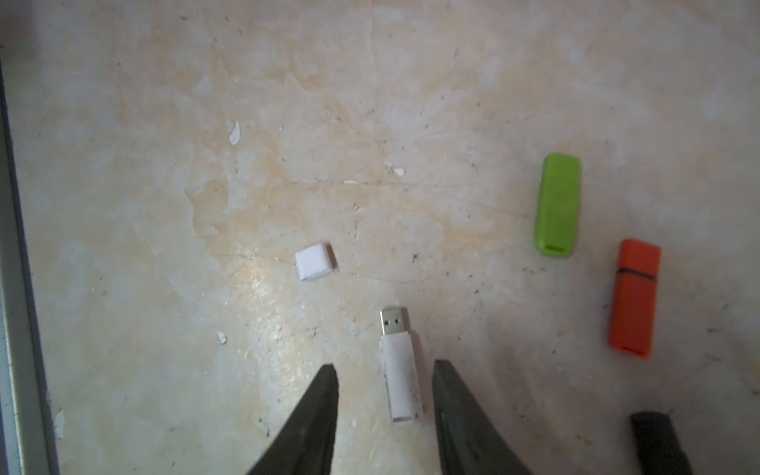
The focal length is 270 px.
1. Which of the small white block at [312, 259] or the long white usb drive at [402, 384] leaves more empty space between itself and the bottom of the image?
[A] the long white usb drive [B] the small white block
[B] the small white block
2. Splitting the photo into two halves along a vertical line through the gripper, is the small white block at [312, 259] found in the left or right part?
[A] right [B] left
[B] left
